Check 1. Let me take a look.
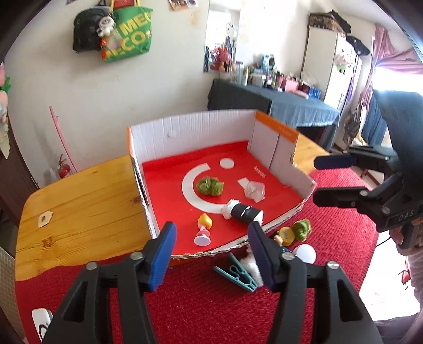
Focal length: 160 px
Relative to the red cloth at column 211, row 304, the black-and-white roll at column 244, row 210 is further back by 8.2 cm.
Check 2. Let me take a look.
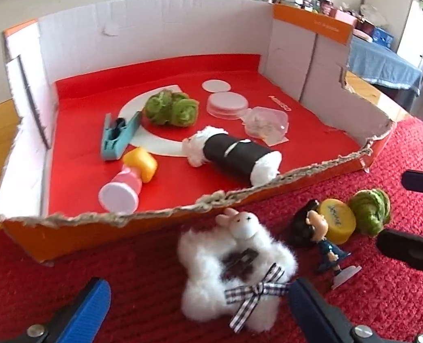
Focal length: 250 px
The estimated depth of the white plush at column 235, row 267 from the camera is 12.0 cm.
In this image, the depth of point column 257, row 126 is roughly 21.4 cm.
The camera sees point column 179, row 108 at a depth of 20.0 cm.
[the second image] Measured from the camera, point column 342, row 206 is 15.2 cm away.
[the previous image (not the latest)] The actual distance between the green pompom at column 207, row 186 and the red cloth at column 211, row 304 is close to 19.2 cm.
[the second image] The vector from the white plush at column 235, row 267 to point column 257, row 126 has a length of 13.2 cm.
